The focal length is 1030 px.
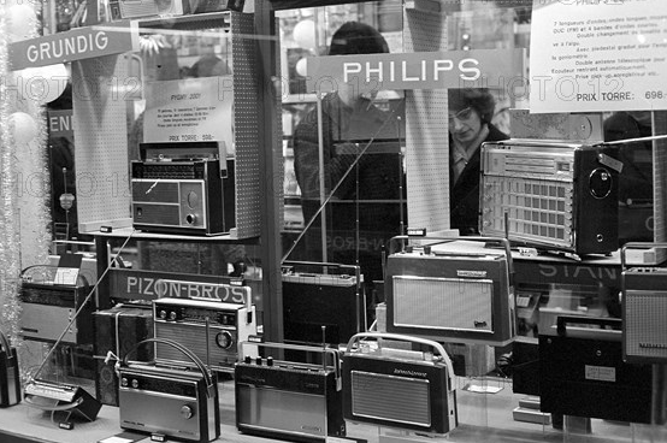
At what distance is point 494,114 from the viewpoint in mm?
3716

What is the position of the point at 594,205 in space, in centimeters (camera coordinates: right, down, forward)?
(79, -5, 314)

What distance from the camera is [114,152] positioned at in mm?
4380

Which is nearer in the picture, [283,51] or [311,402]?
[311,402]

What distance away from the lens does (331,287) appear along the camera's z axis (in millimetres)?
3808

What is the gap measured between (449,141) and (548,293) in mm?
641

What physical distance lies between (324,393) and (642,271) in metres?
1.08

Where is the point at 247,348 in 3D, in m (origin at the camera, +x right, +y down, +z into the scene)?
(-0.31, 0.45, 3.70)

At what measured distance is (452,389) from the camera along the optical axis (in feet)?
10.1

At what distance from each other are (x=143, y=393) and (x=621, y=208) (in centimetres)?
174

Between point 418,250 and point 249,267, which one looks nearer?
point 418,250

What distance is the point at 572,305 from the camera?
347cm

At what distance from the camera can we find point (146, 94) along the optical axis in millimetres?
4289

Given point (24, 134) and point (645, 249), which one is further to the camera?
point (24, 134)

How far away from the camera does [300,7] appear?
12.4 feet

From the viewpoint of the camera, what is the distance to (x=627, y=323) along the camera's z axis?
2.89 m

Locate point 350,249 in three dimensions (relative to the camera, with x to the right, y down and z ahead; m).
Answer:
(0.07, 0.11, 4.01)

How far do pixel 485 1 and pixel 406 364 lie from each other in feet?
4.19

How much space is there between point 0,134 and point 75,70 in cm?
43

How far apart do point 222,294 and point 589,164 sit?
1.51 metres

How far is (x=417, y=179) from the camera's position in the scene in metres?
3.58
